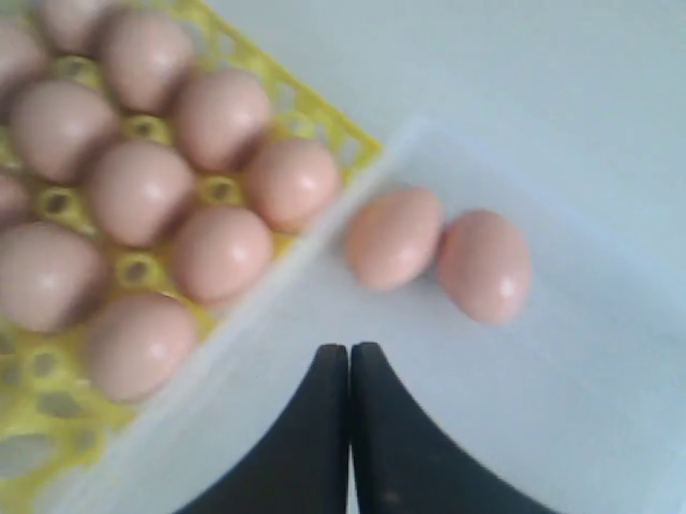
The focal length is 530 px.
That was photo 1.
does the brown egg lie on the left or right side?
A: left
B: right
B
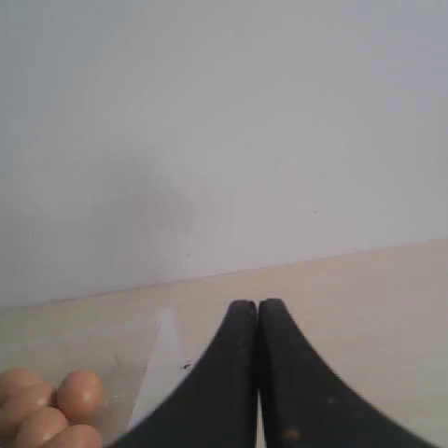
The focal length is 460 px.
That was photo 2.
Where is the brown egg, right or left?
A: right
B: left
B
